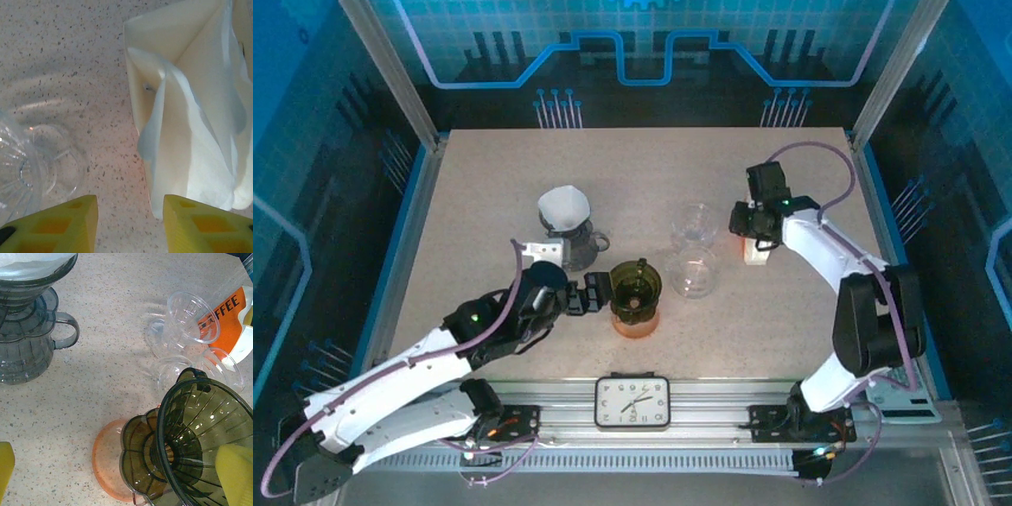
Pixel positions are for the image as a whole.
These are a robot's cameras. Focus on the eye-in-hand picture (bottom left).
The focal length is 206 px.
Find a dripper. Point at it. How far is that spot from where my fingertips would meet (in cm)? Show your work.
Where the fingertips would meet: at (113, 454), depth: about 9.3 cm
Dripper: at (211, 431), depth: about 19.0 cm
Ahead = object depth - fingertip depth = 19.0 - 9.3 = 9.7 cm
Right of the fingertips: about 9.2 cm
Down from the fingertips: about 1.5 cm
Straight-line distance = sqrt(ahead^2 + right^2 + down^2) = sqrt(9.7^2 + 9.2^2 + 1.5^2) = 13.5 cm
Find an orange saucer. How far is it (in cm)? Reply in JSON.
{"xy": [108, 459], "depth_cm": 27.5}
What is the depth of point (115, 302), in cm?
39.6
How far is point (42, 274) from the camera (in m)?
0.130
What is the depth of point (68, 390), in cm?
29.2
